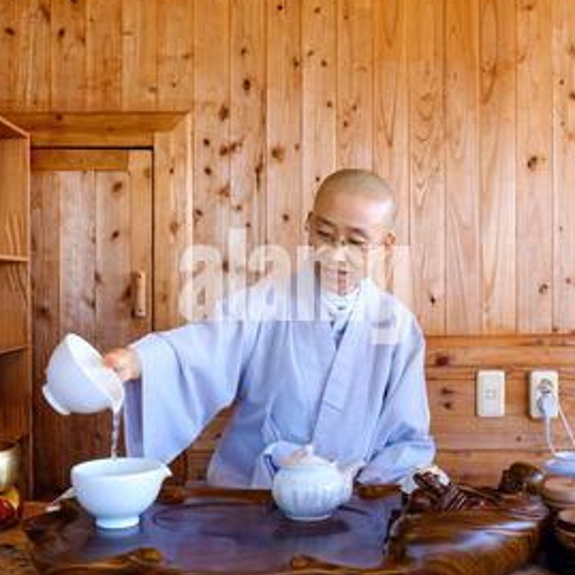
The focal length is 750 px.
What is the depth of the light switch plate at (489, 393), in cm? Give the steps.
Opposite edges: (490, 369), (490, 417)
True size ≈ 15.2 cm
Size in the image = 417 - 369 = 48 px
Distance from the camera = focal length × true size / size in the image = 750 × 15.2 / 48 = 237.5 cm
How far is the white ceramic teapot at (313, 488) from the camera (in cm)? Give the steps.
Opposite edges: (271, 483), (353, 483)
True size ≈ 12.6 cm
Size in the image = 353 - 271 = 82 px
Distance from the camera = focal length × true size / size in the image = 750 × 12.6 / 82 = 115.2 cm
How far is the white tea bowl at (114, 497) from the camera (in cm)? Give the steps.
Opposite edges: (70, 474), (170, 474)
True size ≈ 14.6 cm
Size in the image = 170 - 70 = 100 px
Distance from the camera = focal length × true size / size in the image = 750 × 14.6 / 100 = 109.5 cm
